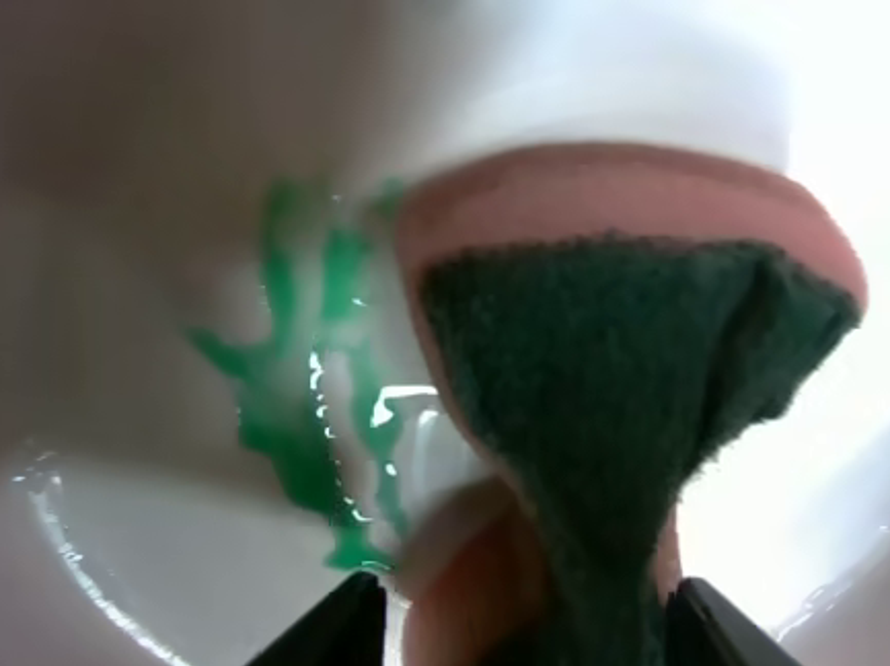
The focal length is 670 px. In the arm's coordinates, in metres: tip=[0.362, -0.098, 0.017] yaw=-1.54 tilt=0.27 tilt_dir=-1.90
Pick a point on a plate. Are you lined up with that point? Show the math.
Plate: pixel (114, 245)
Where the gripper would land: (523, 608)
Gap right in the picture ≈ -0.043 m
Gap up in the picture ≈ 0.050 m
Picture right, in the arm's axes = (cos(yaw), sin(yaw)) = (cos(-1.54), sin(-1.54)) = (0.031, -1.000)
Picture up, in the arm's axes = (-sin(yaw), cos(yaw)) = (1.000, 0.031)
Move = gap right × picture right + gap up × picture up = -0.043 × (0.031, -1.000) + 0.050 × (1.000, 0.031) = (0.049, 0.045) m
Target = tip + move = (0.362, -0.098) + (0.049, 0.045) = (0.411, -0.053) m
Length of the move = √(0.049² + 0.045²) = 0.067 m
Lined up (within 0.02 m)? 0.067 ≥ 0.02, so no
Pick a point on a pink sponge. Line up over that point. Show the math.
Pink sponge: pixel (611, 371)
Where the gripper would land: (523, 608)
Gap right in the picture ≈ 0.010 m
Gap up in the picture ≈ 0.039 m
Picture right, in the arm's axes = (cos(yaw), sin(yaw)) = (cos(-1.54), sin(-1.54)) = (0.031, -1.000)
Picture up, in the arm's axes = (-sin(yaw), cos(yaw)) = (1.000, 0.031)
Move = gap right × picture right + gap up × picture up = 0.010 × (0.031, -1.000) + 0.039 × (1.000, 0.031) = (0.039, -0.009) m
Target = tip + move = (0.362, -0.098) + (0.039, -0.009) = (0.401, -0.107) m
Length of the move = √(0.039² + (-0.009)²) = 0.040 m
Lined up already (within 0.02 m)? 0.040 ≥ 0.02, so no
